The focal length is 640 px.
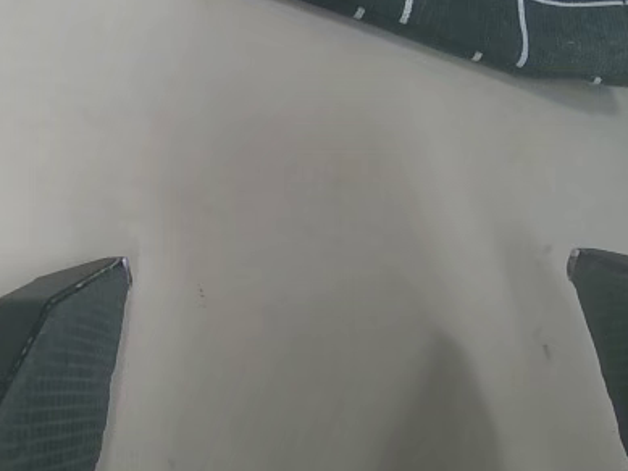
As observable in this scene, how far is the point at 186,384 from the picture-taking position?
96mm

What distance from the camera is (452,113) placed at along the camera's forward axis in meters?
0.155

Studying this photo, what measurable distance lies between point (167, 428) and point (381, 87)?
93 mm

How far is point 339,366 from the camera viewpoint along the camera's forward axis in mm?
105

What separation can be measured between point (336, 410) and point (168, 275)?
3.5 centimetres

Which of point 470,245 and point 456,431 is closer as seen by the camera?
point 456,431

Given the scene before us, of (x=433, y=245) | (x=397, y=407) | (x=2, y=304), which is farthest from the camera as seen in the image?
(x=433, y=245)

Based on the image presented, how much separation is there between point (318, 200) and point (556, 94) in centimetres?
9.0

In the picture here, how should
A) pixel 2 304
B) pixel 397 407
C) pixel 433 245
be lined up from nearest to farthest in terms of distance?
pixel 2 304
pixel 397 407
pixel 433 245

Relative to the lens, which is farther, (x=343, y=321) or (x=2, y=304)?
(x=343, y=321)

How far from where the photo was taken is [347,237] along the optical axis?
120 mm

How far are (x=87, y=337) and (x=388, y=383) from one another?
0.050 meters

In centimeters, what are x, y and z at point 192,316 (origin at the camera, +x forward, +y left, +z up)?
(10.2, 1.9, -1.3)

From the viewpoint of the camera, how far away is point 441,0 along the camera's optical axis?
0.163m

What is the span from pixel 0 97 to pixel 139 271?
0.042m

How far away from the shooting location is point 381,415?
103 millimetres

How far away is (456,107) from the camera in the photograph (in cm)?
15.7

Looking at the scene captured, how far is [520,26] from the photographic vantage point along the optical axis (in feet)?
0.558

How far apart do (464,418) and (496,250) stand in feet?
0.127

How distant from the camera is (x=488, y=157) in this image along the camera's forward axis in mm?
149

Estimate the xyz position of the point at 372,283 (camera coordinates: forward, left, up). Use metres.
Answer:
(0.116, -0.011, -0.009)

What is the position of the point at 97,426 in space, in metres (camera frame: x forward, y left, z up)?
(0.080, 0.027, -0.024)

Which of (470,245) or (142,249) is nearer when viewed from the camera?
(142,249)
